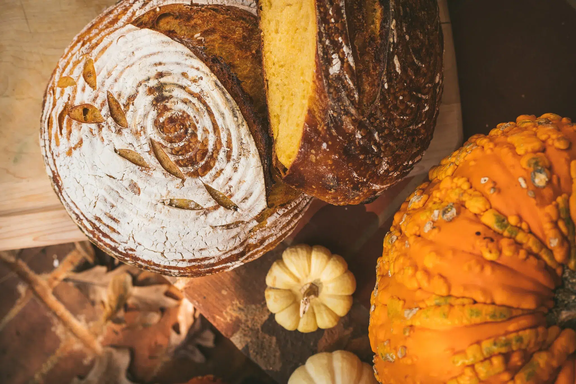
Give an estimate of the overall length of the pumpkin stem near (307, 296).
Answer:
31 mm
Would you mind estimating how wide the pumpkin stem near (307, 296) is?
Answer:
15 mm
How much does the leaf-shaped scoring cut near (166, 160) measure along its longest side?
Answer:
35 mm
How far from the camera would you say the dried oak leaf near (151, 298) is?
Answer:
449 mm
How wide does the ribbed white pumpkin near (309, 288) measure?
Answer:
76 mm
